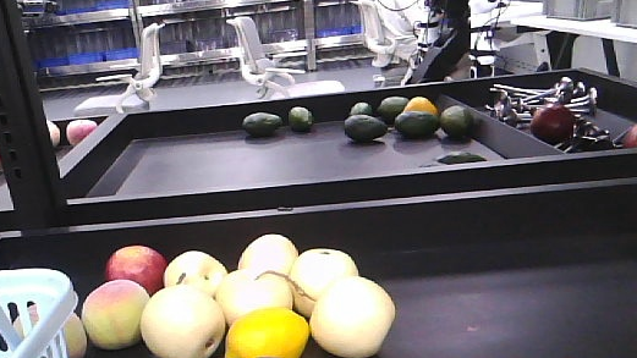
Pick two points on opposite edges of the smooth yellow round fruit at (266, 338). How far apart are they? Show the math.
Physical size ≈ 8.1 cm
Endpoints: (226, 342), (308, 334)
Size in pixels = √((308 − 226)² + (342 − 334)²) = 82 px
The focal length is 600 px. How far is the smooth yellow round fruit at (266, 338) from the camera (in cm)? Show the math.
Depth = focal length × physical size ÷ size in pixels = 600 × 8.1 ÷ 82 = 59.3 cm
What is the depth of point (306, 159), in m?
1.286
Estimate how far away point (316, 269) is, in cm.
66.5
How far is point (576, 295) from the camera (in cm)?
68.3
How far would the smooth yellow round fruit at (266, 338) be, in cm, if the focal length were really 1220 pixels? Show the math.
Depth = focal length × physical size ÷ size in pixels = 1220 × 8.1 ÷ 82 = 120.5 cm
